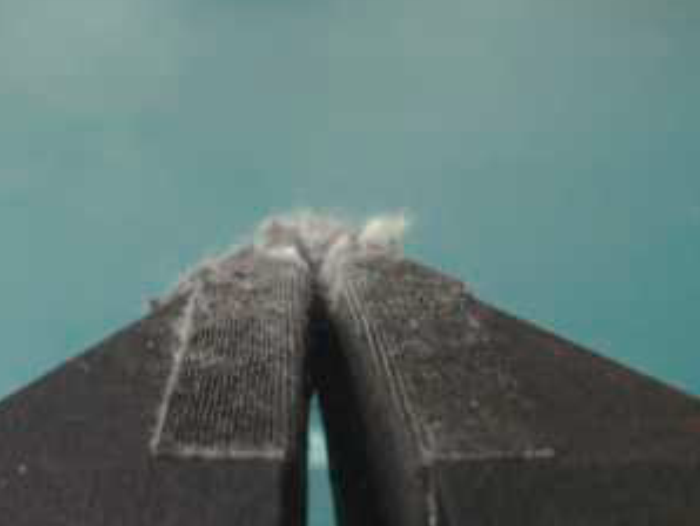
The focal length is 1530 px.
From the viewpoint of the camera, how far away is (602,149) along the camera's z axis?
0.482 m

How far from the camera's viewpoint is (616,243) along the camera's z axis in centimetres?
45.4

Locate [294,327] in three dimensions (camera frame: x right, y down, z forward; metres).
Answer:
(-0.005, 0.005, 0.126)

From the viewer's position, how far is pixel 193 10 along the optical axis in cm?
51.8

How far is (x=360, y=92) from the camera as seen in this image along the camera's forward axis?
49.3cm

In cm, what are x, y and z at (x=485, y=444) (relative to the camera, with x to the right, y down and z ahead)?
(0.9, 1.2, 9.9)

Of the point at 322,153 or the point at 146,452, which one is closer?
the point at 146,452

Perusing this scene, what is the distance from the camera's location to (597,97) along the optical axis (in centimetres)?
49.8

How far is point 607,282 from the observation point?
0.443m

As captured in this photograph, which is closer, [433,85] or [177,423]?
[177,423]

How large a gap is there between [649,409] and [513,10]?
1.427 feet

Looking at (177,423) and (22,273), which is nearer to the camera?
(177,423)

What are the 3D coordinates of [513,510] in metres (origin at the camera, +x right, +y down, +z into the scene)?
(0.009, 0.014, 0.091)

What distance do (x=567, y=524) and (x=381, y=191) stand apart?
0.378m

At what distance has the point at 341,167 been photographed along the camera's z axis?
0.469 meters

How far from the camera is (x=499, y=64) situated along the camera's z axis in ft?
1.663

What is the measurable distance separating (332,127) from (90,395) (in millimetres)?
379

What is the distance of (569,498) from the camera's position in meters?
0.090

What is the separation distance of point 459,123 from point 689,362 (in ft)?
0.361

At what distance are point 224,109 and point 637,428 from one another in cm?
39.2
